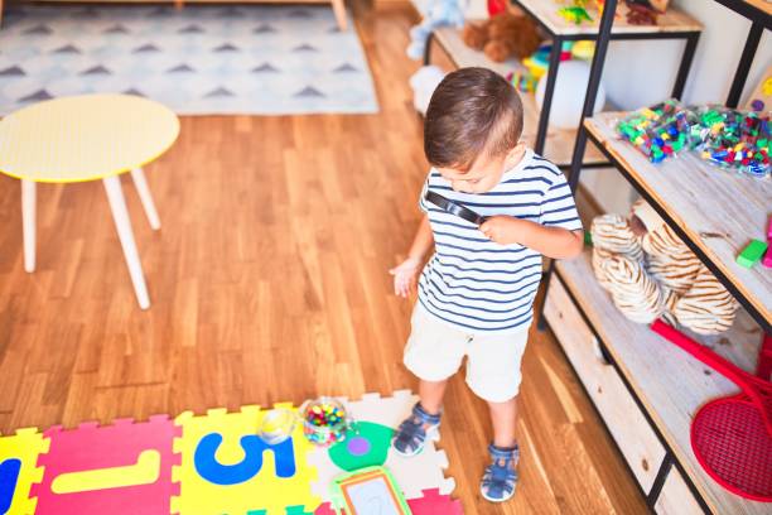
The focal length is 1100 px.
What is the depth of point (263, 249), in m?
3.191
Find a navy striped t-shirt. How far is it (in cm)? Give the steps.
Pixel: (487, 264)
Edge pixels: (449, 323), (545, 159)
Size in the image = √((545 − 449)² + (323 − 159)²) = 190 px
Physical size ≈ 37.2 cm
Distance from the camera = focal length × physical size / size in the image = 1100 × 37.2 / 190 = 215.4 cm
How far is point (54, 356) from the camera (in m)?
2.738
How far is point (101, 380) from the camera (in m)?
2.678
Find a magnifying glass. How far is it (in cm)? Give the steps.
Pixel: (454, 208)
Edge pixels: (425, 195), (483, 222)
Size in the image = √((483 − 425)² + (222 − 195)²) = 64 px
Physical size ≈ 11.8 cm
Distance from the camera = focal length × physical size / size in the image = 1100 × 11.8 / 64 = 202.8 cm
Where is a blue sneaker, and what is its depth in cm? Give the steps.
Pixel: (500, 473)
Edge pixels: (493, 501), (507, 448)
Size in the image = √((507 − 493)² + (501 − 448)²) = 55 px
Physical size ≈ 12.2 cm
Distance from the camera = focal length × physical size / size in the image = 1100 × 12.2 / 55 = 244.0 cm
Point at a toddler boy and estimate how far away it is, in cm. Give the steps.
Pixel: (478, 261)
Edge pixels: (482, 492), (493, 72)
Size in the image = √((493 − 482)² + (492 − 72)²) = 420 px
Physical size ≈ 81.8 cm
Distance from the camera = focal length × physical size / size in the image = 1100 × 81.8 / 420 = 214.2 cm
